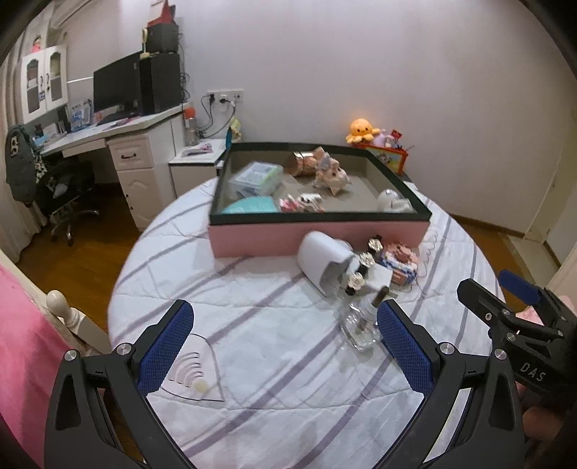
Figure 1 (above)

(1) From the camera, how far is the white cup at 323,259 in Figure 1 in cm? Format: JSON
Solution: {"answer_cm": 21.1}
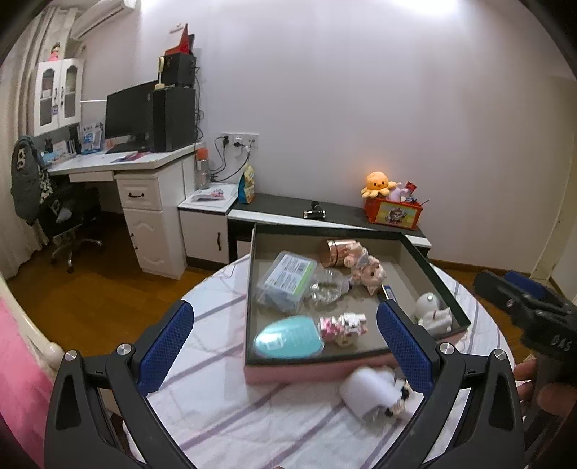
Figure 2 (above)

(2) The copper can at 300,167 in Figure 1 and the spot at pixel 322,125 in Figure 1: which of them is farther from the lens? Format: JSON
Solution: {"answer": "spot at pixel 322,125 in Figure 1"}
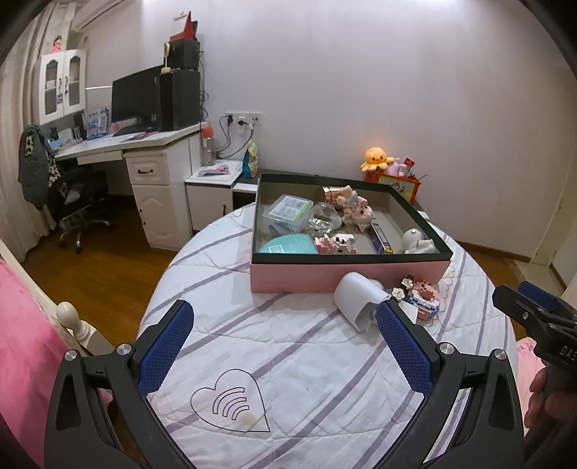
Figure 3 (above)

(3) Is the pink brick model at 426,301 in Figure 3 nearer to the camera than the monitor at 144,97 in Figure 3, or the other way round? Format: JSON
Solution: {"answer": "pink brick model"}
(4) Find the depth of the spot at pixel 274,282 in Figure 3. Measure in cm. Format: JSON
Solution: {"answer_cm": 24.9}
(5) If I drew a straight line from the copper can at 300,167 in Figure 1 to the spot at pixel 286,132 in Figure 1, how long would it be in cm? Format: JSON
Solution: {"answer_cm": 112.3}
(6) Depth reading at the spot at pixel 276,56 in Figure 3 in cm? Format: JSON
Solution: {"answer_cm": 103.5}
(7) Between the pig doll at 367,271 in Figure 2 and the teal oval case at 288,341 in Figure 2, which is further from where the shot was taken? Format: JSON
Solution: {"answer": "pig doll"}
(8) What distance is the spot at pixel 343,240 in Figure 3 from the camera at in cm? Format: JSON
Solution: {"answer_cm": 27.9}
